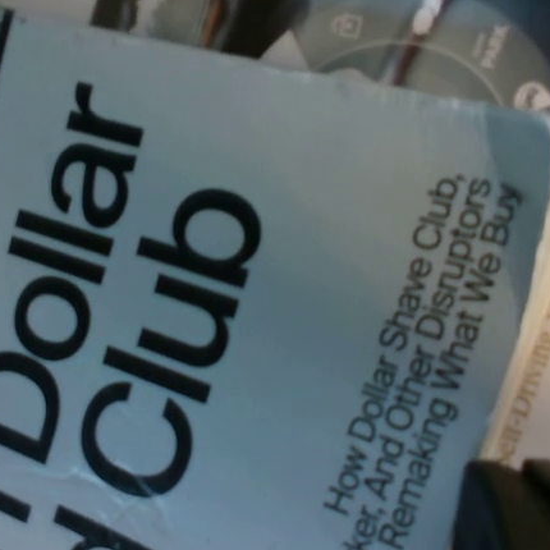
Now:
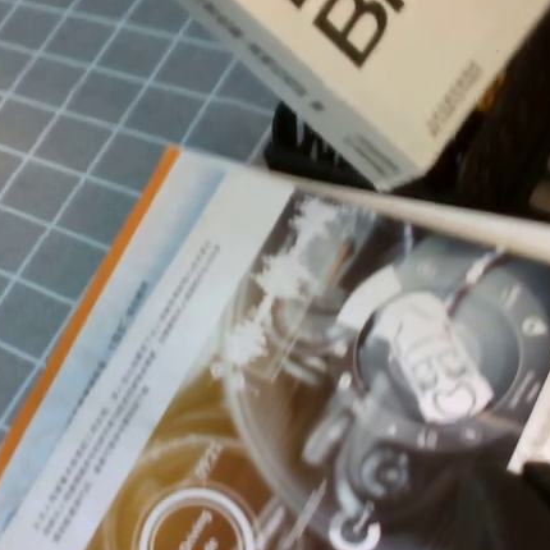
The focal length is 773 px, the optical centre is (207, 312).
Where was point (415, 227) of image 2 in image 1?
out of view
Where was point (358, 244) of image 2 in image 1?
[232, 1]
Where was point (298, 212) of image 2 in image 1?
out of view
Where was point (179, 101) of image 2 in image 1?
out of view
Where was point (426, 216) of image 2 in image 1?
out of view
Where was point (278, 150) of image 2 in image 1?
out of view
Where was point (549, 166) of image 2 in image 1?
out of view
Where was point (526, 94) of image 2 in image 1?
out of view
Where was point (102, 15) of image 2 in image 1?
out of view
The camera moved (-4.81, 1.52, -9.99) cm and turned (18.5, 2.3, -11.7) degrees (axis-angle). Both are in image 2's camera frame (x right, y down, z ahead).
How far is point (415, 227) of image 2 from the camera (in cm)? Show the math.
In image 1: out of view, so can't triangulate
Estimated depth ~ 27.7 cm
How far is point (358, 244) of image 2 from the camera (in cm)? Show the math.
In image 1: (232, 1)
Lens distortion: small
Corrected for the turn = (232, 1) rotated by (-18.5, -2.3, 11.7) degrees = (234, 272)
Parallax in x = 234 - 358 = -124 px
Pixels from centre = 234 - 207 = 27 px
Depth = (focal length * move right - pixels from centre * move ahead) / parallax = (773 * (-4.81) - 27 * (-9.99)) / (-124) = (-3718.13 - (-269.73)) / (-124) = -3448.4 / (-124) = 27.8 cm
